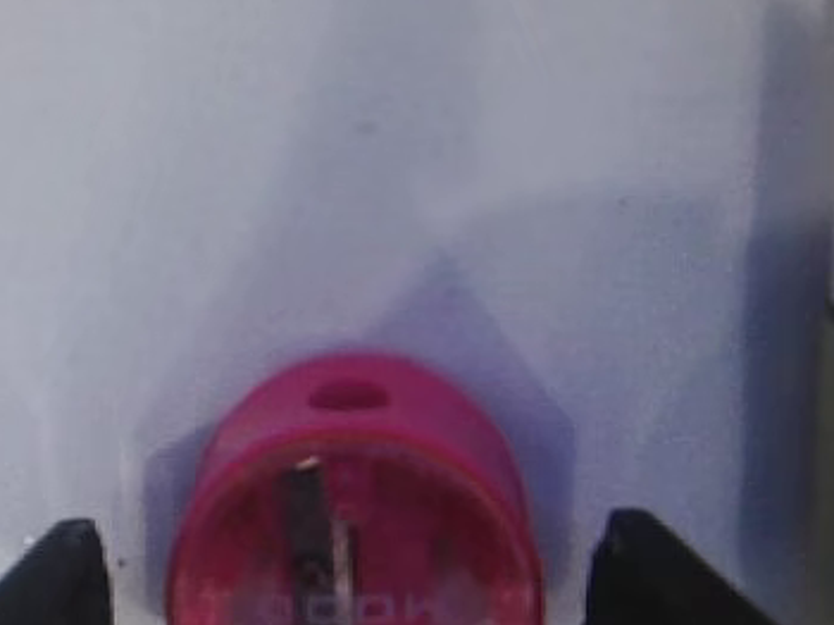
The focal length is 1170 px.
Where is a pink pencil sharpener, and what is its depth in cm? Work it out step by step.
Pixel: (356, 580)
Opposite edges: (175, 559), (537, 559)
Apparent span = 537 - 175 = 362 px
Real span: about 3.4 cm
Distance = focal length * real span / apparent span = 1170 * 3.4 / 362 = 11.0 cm
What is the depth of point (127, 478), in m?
0.13
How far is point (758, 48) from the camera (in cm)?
10.9
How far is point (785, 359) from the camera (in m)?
0.12
